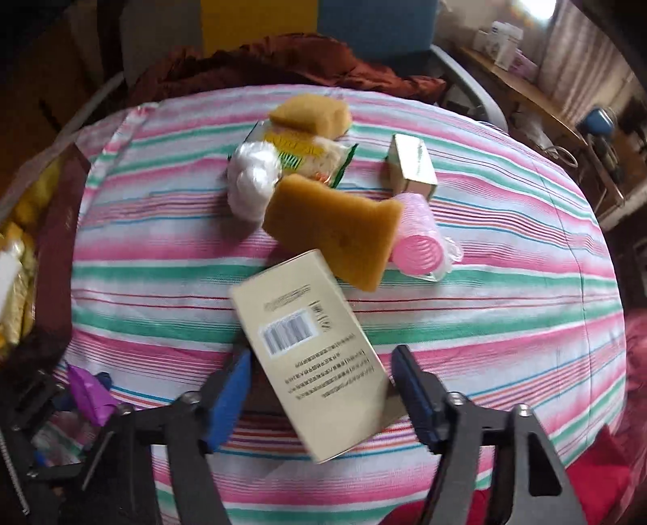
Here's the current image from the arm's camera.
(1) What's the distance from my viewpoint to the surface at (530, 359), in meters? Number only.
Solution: 0.161
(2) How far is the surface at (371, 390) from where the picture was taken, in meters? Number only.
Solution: 0.104
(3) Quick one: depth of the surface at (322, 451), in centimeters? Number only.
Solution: 9.1
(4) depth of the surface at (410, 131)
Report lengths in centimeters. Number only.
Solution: 24.6
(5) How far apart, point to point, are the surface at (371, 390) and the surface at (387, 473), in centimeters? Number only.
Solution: 8.7
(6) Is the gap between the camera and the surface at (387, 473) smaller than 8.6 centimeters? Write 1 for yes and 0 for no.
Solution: 0
